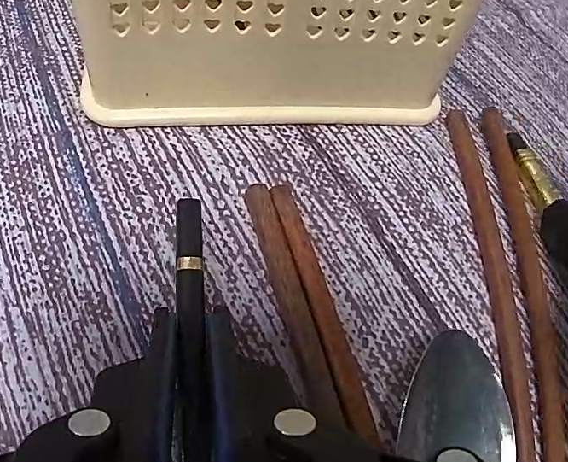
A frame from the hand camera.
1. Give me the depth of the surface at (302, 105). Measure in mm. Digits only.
175
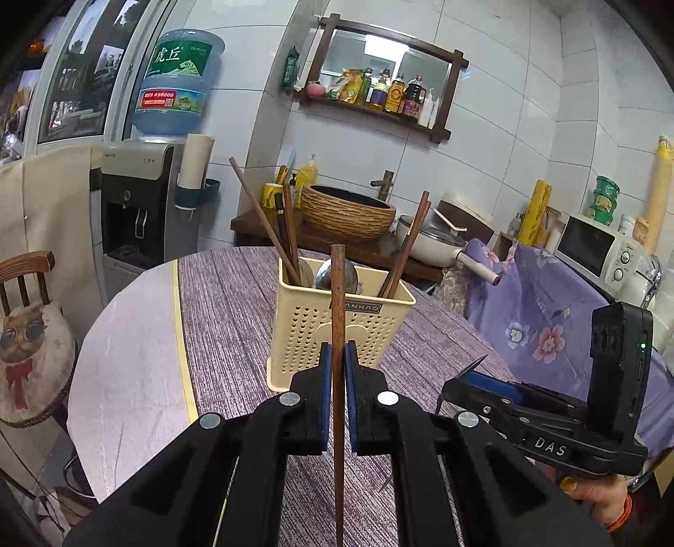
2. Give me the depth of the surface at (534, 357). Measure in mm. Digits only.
760
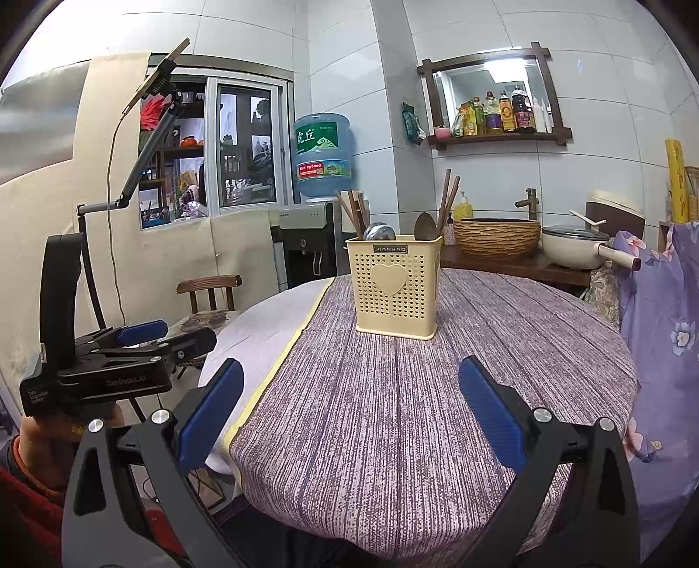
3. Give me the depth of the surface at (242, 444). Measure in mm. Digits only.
213
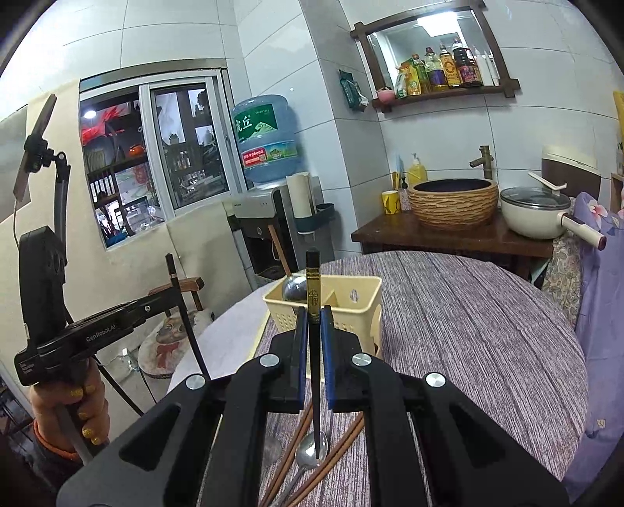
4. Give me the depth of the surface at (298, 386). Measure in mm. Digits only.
71
